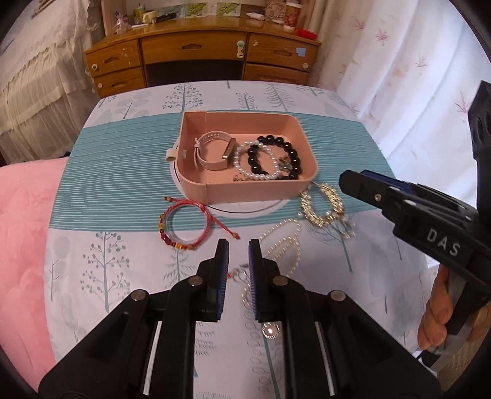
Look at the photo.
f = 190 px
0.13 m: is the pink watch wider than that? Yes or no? No.
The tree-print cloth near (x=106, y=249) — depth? The tree-print cloth near (x=106, y=249) sits 0.189 m from the camera.
